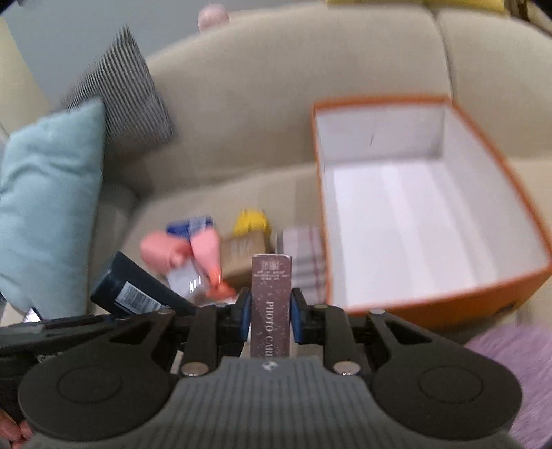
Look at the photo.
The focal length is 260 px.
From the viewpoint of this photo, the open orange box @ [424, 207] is 0.302 m away.
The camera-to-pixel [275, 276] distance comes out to 0.126 m.
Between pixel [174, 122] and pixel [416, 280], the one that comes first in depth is pixel [416, 280].
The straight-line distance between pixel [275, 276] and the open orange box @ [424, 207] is 0.269 m.
